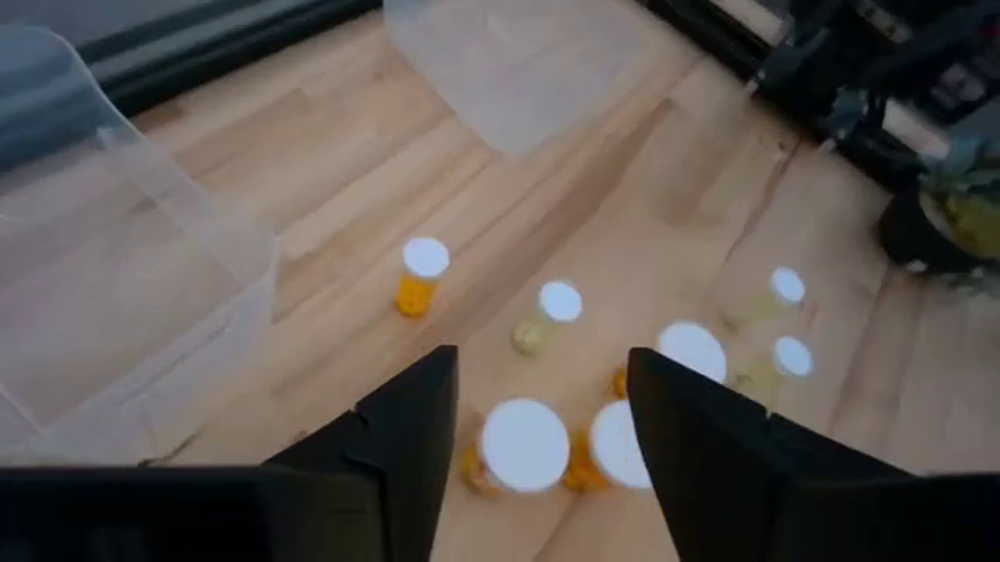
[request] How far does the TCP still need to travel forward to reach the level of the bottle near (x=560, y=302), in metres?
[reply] 0.180 m
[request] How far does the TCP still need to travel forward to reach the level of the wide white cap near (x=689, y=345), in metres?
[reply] 0.177 m
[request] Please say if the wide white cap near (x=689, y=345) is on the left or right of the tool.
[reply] right
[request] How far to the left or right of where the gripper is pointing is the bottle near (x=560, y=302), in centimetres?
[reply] right: 2.2 cm
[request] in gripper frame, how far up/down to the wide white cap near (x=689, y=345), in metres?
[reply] down: 0.082 m
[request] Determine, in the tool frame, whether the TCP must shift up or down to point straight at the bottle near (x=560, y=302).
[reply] down
